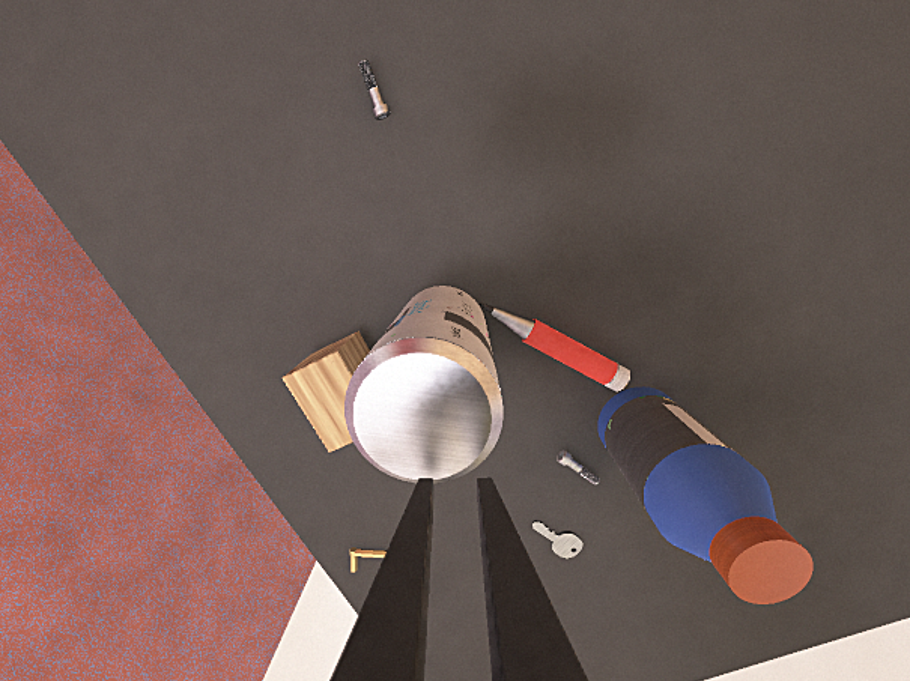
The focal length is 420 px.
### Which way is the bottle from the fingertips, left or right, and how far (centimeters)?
10.6 centimetres to the right.

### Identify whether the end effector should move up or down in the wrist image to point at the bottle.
Down.

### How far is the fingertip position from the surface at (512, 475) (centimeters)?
17.0 centimetres.

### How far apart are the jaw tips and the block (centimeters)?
11.9 centimetres.

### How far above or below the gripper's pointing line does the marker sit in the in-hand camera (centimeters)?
1.1 centimetres up.

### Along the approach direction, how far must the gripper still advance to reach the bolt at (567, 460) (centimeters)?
13.0 centimetres.

